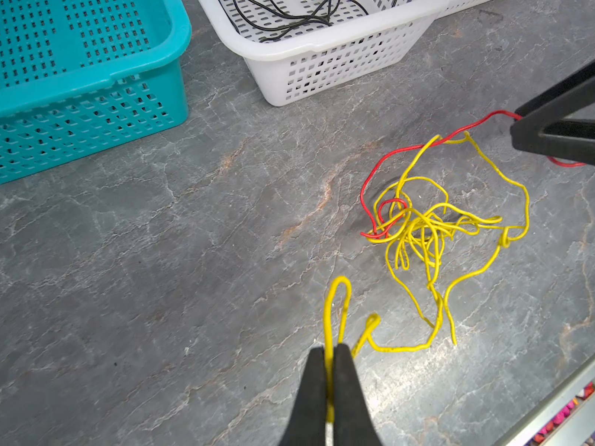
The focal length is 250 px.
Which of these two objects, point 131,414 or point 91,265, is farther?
point 91,265

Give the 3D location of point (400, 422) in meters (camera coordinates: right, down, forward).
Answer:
(0.092, 0.165, 0.215)

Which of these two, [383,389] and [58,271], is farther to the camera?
[58,271]

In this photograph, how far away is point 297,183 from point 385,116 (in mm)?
141

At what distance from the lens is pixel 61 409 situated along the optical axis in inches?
8.76

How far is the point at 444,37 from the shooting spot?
34.4cm

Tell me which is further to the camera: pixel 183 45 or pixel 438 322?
pixel 438 322

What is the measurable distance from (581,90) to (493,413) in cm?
25.4

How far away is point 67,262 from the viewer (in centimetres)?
25.4

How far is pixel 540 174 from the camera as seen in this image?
28.4 centimetres

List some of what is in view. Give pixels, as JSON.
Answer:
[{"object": "yellow cable", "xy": [422, 228]}, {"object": "red cable", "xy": [386, 156]}]

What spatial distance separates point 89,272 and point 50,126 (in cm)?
11.8

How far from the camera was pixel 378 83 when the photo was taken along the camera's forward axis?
0.317 metres

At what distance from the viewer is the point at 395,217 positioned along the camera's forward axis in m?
0.260

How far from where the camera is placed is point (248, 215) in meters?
0.267

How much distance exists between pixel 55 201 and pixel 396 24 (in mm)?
353

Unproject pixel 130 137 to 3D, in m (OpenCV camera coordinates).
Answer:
(-0.168, -0.082, 0.276)

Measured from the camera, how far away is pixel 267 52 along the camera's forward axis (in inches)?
7.44
